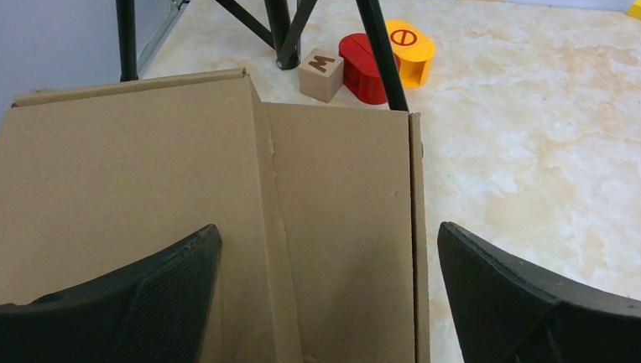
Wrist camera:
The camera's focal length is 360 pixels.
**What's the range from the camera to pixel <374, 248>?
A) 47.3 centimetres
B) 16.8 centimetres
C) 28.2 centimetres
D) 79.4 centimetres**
B

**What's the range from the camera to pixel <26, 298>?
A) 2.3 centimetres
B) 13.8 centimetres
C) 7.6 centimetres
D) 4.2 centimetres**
B

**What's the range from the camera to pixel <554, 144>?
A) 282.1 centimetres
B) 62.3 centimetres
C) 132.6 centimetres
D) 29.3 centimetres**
D

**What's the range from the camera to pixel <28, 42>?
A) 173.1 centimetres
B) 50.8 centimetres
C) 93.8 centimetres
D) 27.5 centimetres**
D

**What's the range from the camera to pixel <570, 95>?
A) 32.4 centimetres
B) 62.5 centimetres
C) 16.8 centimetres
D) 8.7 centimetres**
A

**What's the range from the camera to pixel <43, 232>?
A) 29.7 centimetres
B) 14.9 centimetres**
B

